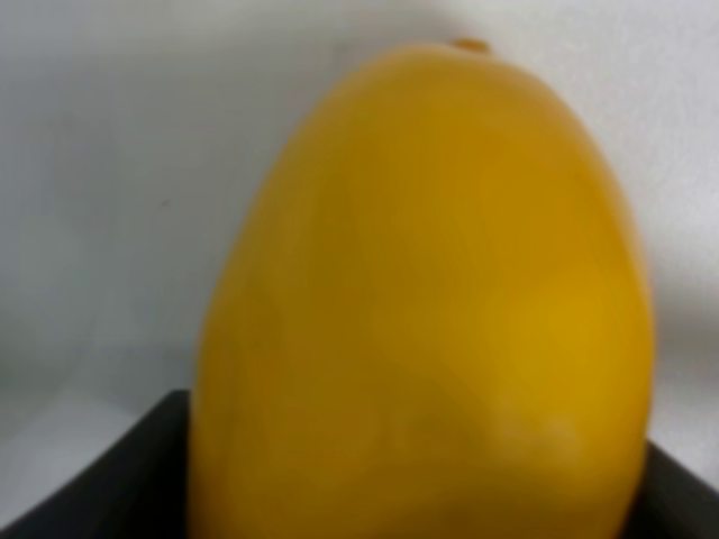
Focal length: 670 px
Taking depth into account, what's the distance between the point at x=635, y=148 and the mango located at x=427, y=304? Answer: I get 5.3 centimetres.
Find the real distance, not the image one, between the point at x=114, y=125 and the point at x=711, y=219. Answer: Approximately 9.4 centimetres.
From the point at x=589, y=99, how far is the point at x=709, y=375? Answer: My estimate is 4.7 centimetres.
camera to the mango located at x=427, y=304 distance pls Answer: It's 7.2 centimetres away.
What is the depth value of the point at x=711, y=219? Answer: Approximately 10.6 centimetres.
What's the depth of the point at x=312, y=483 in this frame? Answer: That's 7.3 centimetres.
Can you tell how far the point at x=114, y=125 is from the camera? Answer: I'd say 10.8 centimetres.
